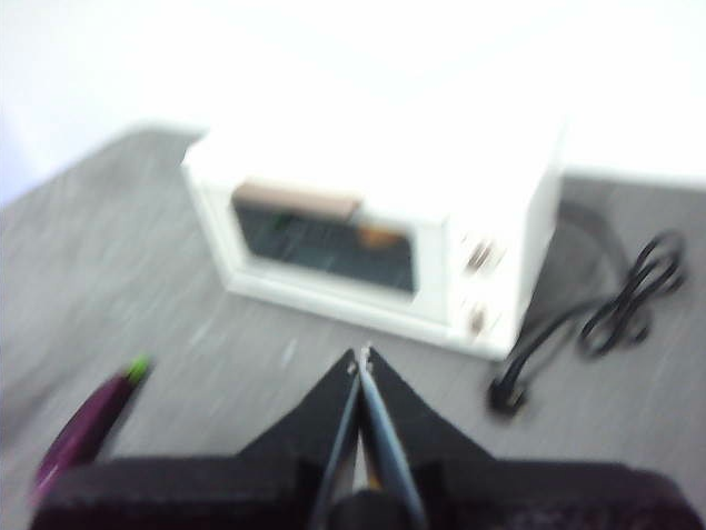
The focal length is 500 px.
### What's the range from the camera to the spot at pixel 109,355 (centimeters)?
about 60.2cm

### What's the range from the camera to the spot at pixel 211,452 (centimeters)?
about 48.1cm

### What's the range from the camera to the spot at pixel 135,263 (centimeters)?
about 73.7cm

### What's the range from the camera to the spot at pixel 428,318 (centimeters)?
about 51.4cm

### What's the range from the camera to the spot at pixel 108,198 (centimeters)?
about 89.6cm

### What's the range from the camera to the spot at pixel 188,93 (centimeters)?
about 98.5cm

